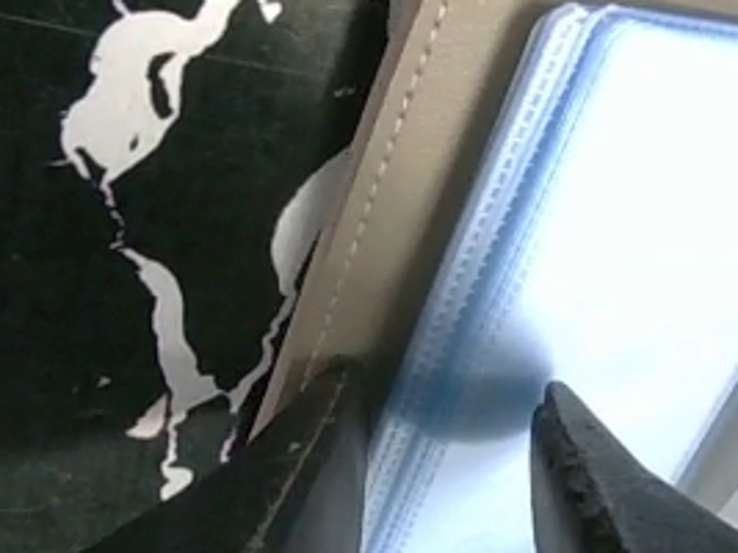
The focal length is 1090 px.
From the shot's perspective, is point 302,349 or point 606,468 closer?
point 606,468

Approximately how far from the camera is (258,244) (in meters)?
0.14

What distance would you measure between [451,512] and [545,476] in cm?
5.4

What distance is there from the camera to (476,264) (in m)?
0.14

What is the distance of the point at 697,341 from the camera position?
16.4 centimetres

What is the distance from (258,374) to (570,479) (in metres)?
0.06

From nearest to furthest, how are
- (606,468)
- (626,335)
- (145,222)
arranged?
(606,468) < (145,222) < (626,335)

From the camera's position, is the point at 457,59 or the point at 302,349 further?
the point at 302,349

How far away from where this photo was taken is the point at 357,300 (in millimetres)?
140

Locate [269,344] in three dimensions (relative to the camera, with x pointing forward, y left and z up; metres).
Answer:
(0.147, 0.013, -0.009)

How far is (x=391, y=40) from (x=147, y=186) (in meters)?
0.03

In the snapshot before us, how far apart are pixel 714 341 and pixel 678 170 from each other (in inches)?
1.60

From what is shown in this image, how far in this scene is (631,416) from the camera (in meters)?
0.17

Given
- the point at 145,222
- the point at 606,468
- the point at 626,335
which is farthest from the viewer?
the point at 626,335

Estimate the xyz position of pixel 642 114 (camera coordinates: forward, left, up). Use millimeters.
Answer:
(127, -33, 19)

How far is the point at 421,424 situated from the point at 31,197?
0.06m

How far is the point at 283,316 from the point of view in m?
0.14

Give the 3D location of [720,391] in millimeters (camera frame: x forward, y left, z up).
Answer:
(177, -59, -19)

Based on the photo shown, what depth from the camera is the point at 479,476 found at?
0.526ft

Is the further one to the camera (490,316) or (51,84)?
(490,316)

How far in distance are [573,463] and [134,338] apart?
0.194 feet

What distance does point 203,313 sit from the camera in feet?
0.46

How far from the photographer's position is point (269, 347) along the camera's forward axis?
0.15 m
